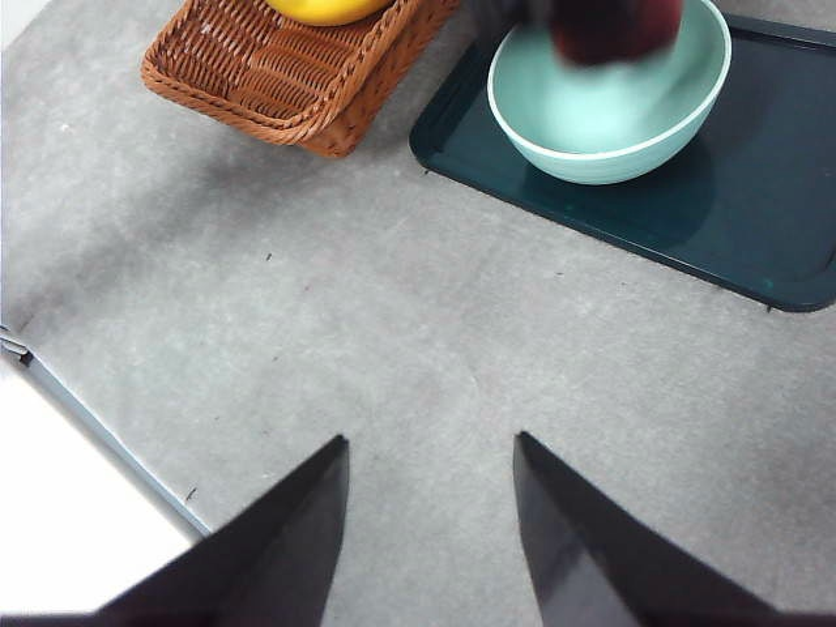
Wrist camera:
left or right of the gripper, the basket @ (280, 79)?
Easy: left.

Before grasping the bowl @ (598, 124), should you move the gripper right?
yes

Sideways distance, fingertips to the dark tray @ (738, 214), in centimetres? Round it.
It's 16 centimetres to the right.

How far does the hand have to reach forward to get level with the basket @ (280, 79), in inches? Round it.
15 inches from the fingertips.

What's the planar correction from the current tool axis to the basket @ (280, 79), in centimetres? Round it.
Move 11 centimetres to the left and 7 centimetres up.

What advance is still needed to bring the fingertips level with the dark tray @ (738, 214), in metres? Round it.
Something like 0.20 metres.

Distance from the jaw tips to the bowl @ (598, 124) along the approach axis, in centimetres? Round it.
27 centimetres.

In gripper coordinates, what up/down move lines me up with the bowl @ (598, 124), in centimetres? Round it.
The up/down offset of the bowl @ (598, 124) from the tool axis, in gripper coordinates, is 5 centimetres up.

